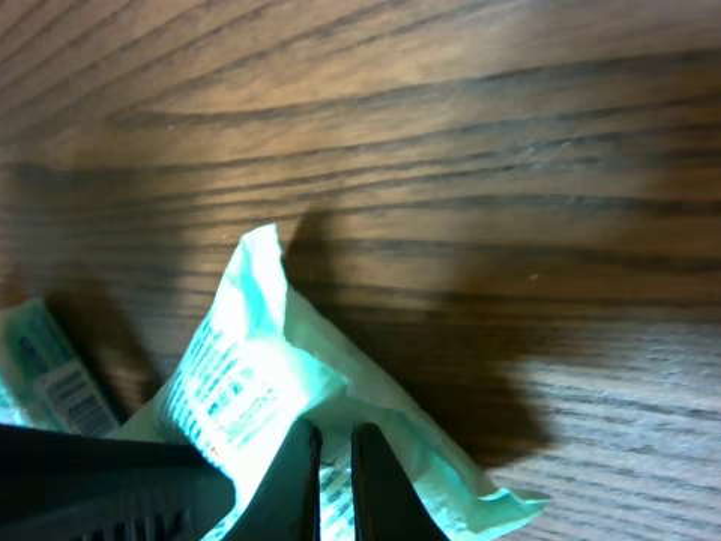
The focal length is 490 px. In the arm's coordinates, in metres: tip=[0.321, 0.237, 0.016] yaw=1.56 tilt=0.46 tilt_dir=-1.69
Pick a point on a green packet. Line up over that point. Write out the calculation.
Green packet: at (15, 370)
Going straight down, the gripper lands at: (353, 444)
Error right in the image ≈ -0.131 m
Error up in the image ≈ -0.025 m (measured in the arm's xy plane; from this camera angle, the point appears above the landing spot)
Image right, in the arm's axes = (cos(yaw), sin(yaw)) = (cos(1.56), sin(1.56)) = (0.011, 1.000)
Image up, in the arm's axes = (-sin(yaw), cos(yaw)) = (-1.000, 0.011)
Move = error right × image right + error up × image up = -0.131 × (0.011, 1.000) + (-0.025) × (-1.000, 0.011) = (0.024, -0.131) m
New position = tip + move = (0.321, 0.237) + (0.024, -0.131) = (0.345, 0.106) m
Length of the move = √(0.024² + (-0.131)²) = 0.133 m
Lined up before the move (within 0.02 m)? 0.133 ≥ 0.02, so no
